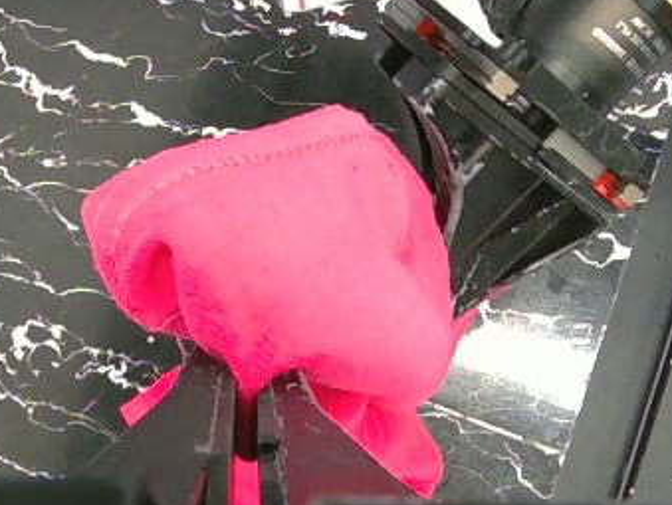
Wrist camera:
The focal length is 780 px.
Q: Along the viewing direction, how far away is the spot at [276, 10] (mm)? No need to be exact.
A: approximately 581 mm
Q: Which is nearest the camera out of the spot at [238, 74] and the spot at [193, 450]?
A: the spot at [193, 450]
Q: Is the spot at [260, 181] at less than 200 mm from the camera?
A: yes
